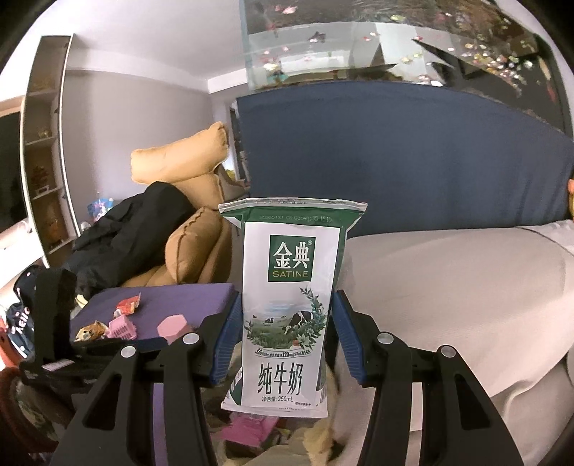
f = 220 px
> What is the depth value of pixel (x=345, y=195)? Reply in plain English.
The distance from the camera to pixel (x=345, y=195) comes out to 14.2 inches.
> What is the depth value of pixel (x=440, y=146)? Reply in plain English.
The distance from the camera to pixel (x=440, y=146) comes out to 11.3 inches.
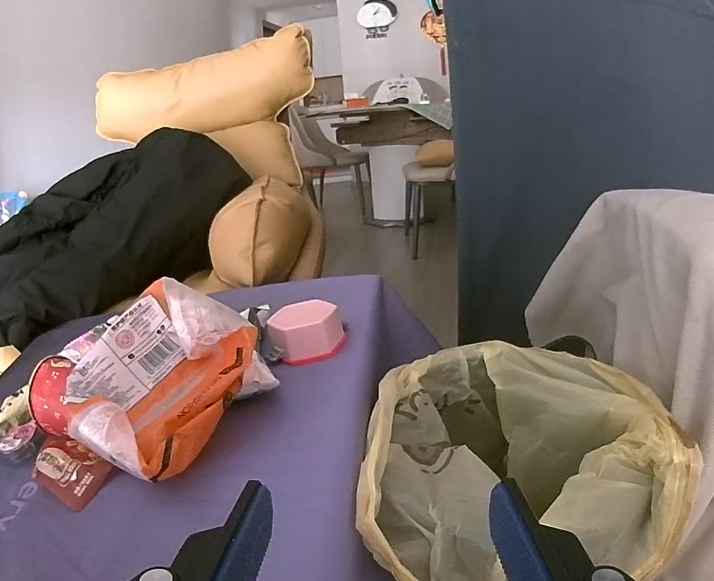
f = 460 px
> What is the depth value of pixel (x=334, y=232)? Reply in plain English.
The distance from the camera to pixel (x=334, y=232) comes out to 121.5 inches.
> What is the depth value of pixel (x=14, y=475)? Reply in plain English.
The distance from the camera to pixel (x=14, y=475) comes out to 11.4 inches.
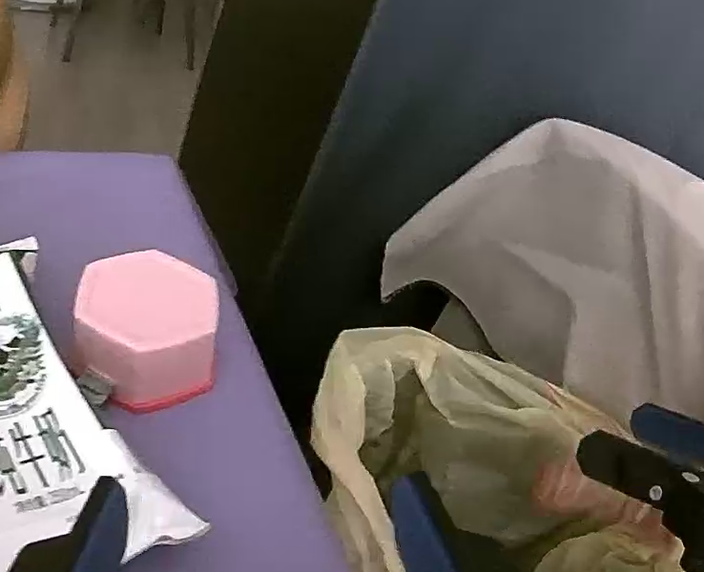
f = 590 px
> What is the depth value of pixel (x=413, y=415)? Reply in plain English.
The distance from the camera to pixel (x=413, y=415) comes out to 13.6 inches.
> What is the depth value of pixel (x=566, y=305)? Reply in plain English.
The distance from the camera to pixel (x=566, y=305) comes out to 15.7 inches.
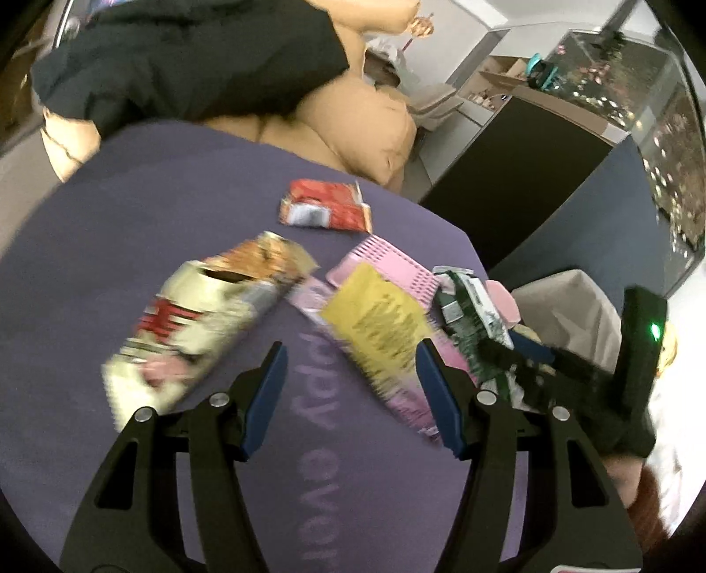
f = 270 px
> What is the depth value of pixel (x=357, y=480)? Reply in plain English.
The distance from the camera to pixel (x=357, y=480) comes out to 4.9 inches.
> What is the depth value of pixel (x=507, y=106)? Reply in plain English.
The distance from the camera to pixel (x=507, y=106) comes out to 22.7 inches.
